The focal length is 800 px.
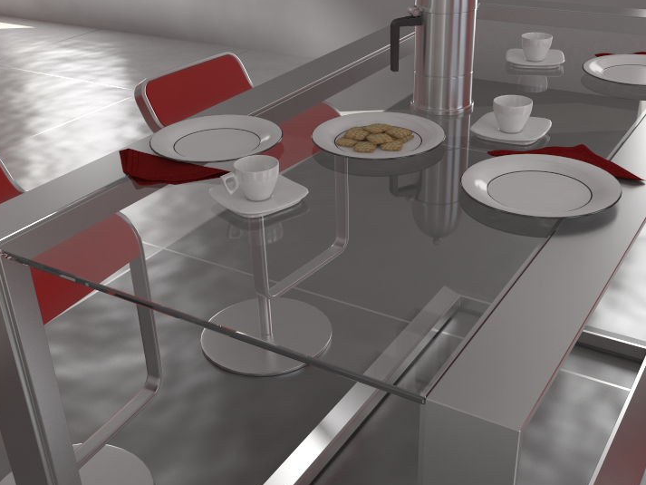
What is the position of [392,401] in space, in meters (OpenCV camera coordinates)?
(0.20, 0.45, 2.28)

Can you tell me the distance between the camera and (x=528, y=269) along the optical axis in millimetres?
930

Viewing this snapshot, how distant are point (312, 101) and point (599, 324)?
1.50 meters

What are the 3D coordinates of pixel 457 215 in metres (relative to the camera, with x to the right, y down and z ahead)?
(0.18, -0.04, 1.06)

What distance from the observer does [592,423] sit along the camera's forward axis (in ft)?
7.10

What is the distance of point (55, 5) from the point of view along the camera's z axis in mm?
6671

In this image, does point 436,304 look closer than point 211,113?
Yes

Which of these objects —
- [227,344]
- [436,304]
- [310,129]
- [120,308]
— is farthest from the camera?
[120,308]

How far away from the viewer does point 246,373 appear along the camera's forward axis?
2.40 meters

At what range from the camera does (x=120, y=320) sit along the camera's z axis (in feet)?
8.85

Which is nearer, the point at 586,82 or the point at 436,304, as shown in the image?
the point at 436,304

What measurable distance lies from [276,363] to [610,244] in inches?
62.1

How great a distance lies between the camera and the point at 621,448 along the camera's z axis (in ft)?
6.64

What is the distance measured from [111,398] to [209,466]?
0.43 m

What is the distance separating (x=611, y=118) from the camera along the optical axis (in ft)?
4.50

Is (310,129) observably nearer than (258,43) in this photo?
Yes

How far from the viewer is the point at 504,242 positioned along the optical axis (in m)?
0.99

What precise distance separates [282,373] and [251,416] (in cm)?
20

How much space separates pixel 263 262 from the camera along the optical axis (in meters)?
0.97

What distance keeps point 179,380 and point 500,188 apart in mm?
1519

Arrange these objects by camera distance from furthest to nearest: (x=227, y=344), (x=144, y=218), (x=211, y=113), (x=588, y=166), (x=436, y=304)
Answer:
(x=227, y=344) → (x=211, y=113) → (x=588, y=166) → (x=144, y=218) → (x=436, y=304)

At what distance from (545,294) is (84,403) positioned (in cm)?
176

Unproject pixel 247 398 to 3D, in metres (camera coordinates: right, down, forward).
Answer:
(-0.22, 0.45, 2.31)
